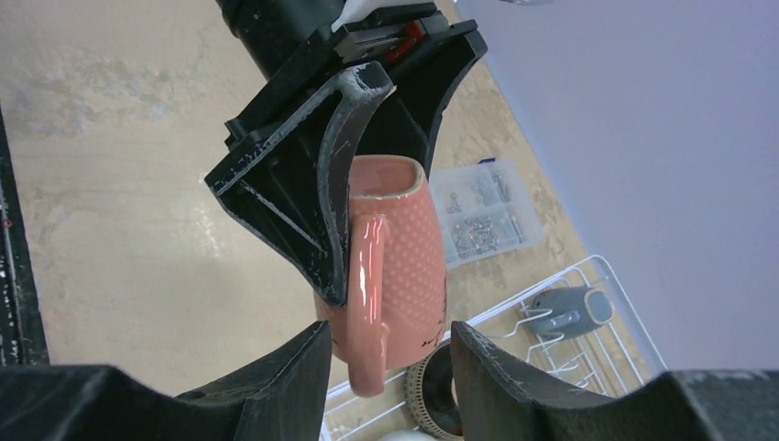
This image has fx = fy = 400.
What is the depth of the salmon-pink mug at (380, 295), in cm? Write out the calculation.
Real size ~ 12.0 cm
Edges: (380, 155), (380, 392)
Size in pixels = 392 - 155 = 237 px
Distance from the camera = focal length * real size / size in pixels = 400 * 12.0 / 237 = 20.3 cm
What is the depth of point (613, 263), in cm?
63.9
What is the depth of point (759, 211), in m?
0.460
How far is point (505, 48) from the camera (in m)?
0.720
